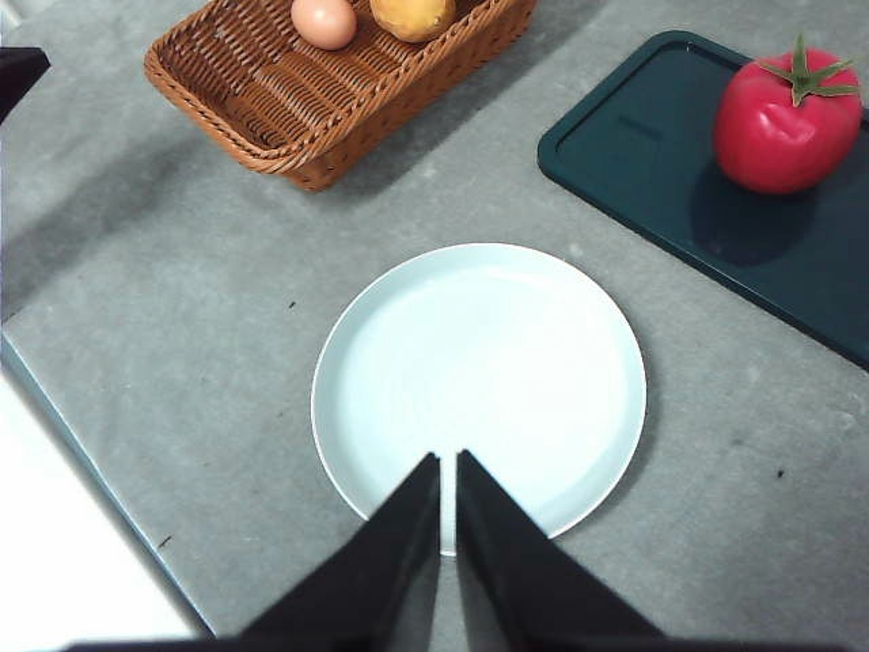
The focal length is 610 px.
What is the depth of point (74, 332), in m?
0.43
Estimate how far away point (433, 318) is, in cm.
38.2
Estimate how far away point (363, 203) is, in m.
0.44
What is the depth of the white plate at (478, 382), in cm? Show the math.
Physical size ~ 18.6 cm
Edges: (312, 424), (644, 367)
Size in the image = sqrt((644 - 312)**2 + (424 - 367)**2) = 337 px
Depth = focal length * physical size / size in the image = 610 * 18.6 / 337 = 33.7 cm
